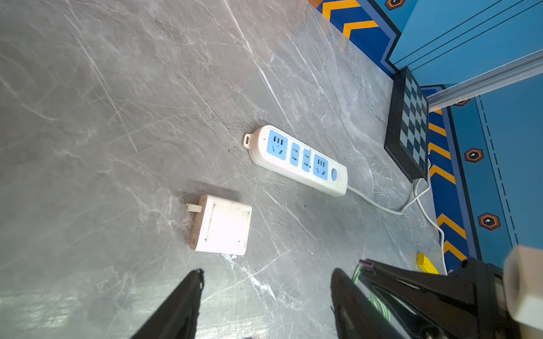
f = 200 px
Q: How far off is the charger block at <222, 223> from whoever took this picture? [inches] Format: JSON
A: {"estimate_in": 8.3}
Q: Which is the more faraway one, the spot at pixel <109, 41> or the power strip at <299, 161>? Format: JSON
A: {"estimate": "power strip at <299, 161>"}
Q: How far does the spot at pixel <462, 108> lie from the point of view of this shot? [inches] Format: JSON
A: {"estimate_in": 27.8}
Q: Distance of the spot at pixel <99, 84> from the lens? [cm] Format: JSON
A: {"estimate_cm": 19.5}
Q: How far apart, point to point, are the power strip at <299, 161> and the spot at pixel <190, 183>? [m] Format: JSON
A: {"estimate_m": 0.155}
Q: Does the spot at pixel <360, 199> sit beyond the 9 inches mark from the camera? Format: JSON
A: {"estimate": true}
